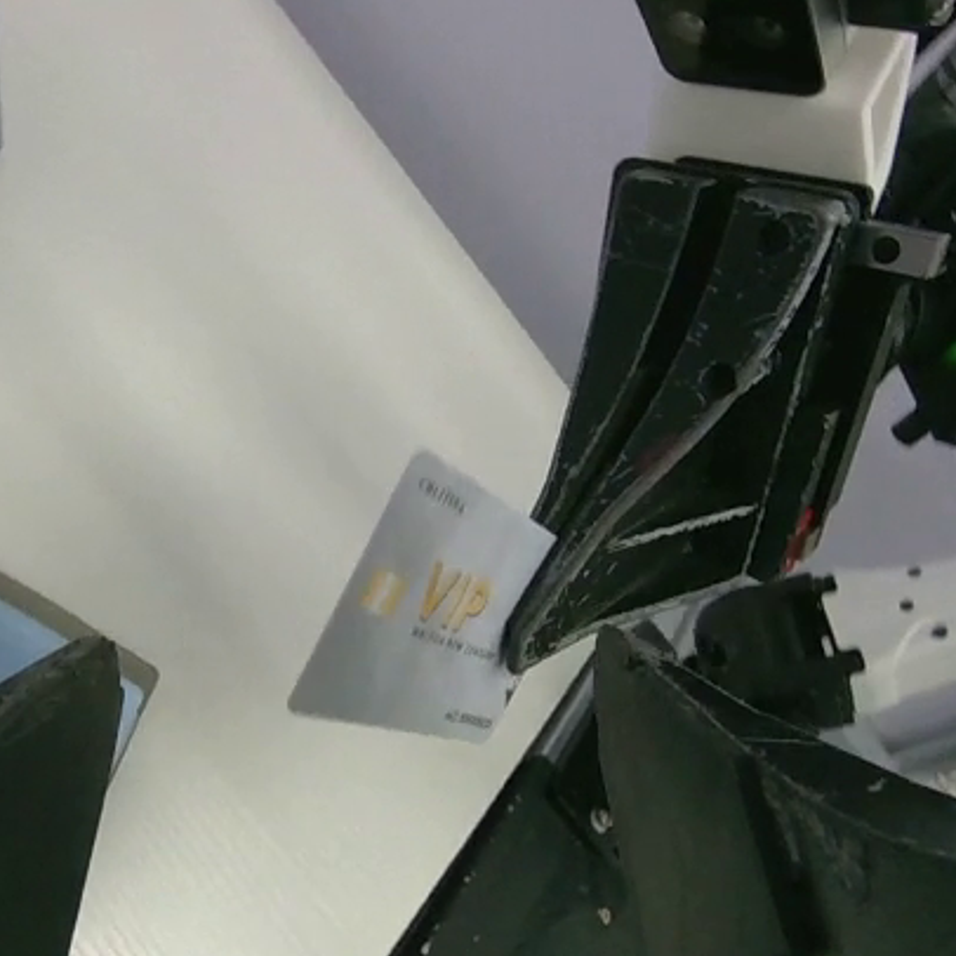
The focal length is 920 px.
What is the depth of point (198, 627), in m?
0.426
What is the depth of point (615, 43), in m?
0.701
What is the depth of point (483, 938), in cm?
44.3
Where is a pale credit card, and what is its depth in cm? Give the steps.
Position in the image: (410, 646)
Endpoints: (386, 726), (499, 500)
Span in pixels = √((499 - 386)² + (726 - 500)²) = 253 px
True span ≈ 5.3 cm
Depth = focal length × true span / span in pixels = 920 × 5.3 / 253 = 19.3 cm
